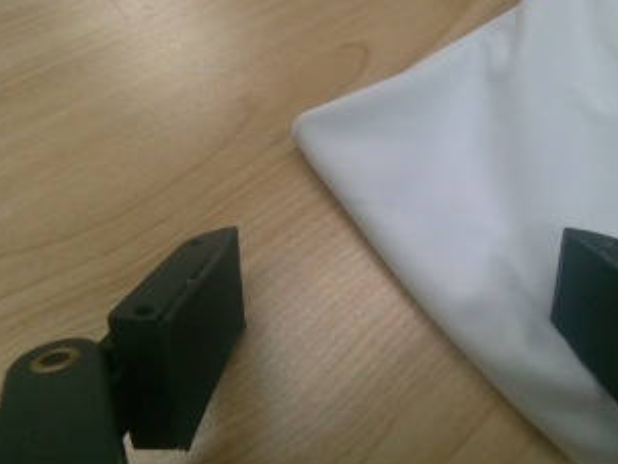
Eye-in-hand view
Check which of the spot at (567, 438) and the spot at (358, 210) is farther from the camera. the spot at (358, 210)
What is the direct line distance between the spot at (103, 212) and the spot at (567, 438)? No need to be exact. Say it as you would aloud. twelve centimetres
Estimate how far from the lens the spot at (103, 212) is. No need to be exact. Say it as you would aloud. twelve centimetres
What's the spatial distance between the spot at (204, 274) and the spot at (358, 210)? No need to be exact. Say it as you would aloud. five centimetres
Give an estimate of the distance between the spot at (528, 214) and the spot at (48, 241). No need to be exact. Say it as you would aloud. twelve centimetres
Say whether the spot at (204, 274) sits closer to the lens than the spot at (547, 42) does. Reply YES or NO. YES
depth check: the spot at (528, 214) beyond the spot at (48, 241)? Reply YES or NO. NO
